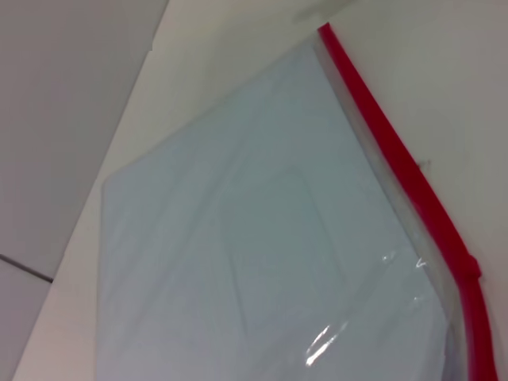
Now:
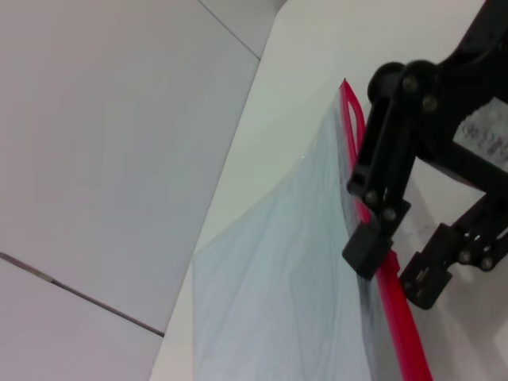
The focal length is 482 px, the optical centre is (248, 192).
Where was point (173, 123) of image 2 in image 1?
[71, 33]
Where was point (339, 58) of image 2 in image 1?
out of view
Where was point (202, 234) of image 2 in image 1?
[103, 168]
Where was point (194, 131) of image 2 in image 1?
[96, 46]
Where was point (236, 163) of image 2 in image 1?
[146, 90]
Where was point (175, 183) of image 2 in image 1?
[72, 106]
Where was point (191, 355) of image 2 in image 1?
[86, 303]
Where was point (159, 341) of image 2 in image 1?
[45, 288]
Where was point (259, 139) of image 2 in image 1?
[175, 65]
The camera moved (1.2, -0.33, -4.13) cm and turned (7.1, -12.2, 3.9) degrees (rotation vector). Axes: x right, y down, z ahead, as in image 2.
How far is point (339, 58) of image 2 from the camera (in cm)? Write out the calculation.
Match in image 1: out of view, so can't triangulate
Depth by eye ≈ 47.6 cm
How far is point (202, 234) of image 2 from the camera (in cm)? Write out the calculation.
Match in image 1: (103, 168)
Lens distortion: small
With the camera's turn undone = (103, 168) rotated by (-7.1, 12.2, -3.9) degrees = (210, 234)
Disparity in x = 210 - 202 = 8 px, too small to triangulate
Depth by eye ≈ 48.1 cm
